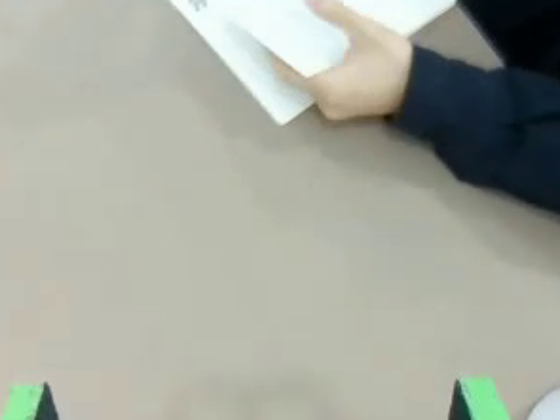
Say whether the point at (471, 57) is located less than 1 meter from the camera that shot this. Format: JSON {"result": true}
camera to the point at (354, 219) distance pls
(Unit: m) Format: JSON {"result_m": 0.538}
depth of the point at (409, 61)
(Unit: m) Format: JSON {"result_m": 0.509}
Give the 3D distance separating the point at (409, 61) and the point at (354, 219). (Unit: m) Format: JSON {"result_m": 0.129}
